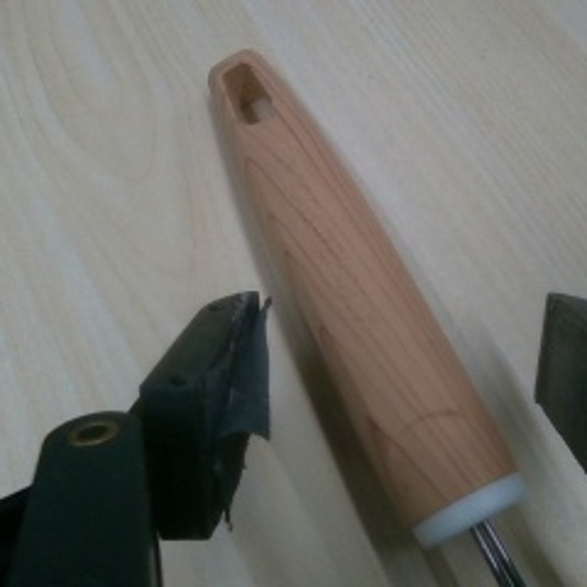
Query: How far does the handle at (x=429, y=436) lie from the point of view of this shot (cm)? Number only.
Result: 9.0
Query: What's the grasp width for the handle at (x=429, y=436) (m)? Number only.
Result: 0.022
